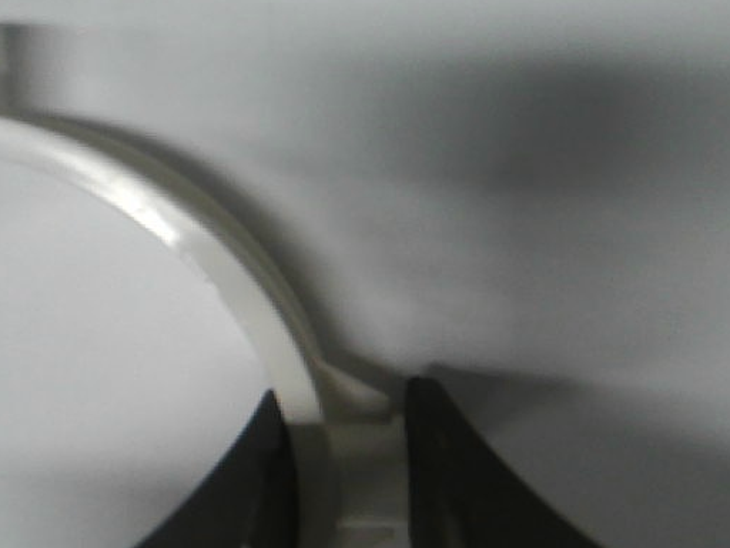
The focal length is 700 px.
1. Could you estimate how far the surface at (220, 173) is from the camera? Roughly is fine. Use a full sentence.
As far as I can tell, the surface at (220, 173) is 116 mm from the camera.
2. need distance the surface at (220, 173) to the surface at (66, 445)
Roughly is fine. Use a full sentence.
The actual distance between the surface at (220, 173) and the surface at (66, 445) is close to 56 mm.
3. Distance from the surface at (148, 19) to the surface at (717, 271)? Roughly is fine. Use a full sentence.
distance from the surface at (717, 271) to the surface at (148, 19) is roughly 101 mm
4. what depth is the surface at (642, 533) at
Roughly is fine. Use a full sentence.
The camera sees the surface at (642, 533) at a depth of 125 mm.
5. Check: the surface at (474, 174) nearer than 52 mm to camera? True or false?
False
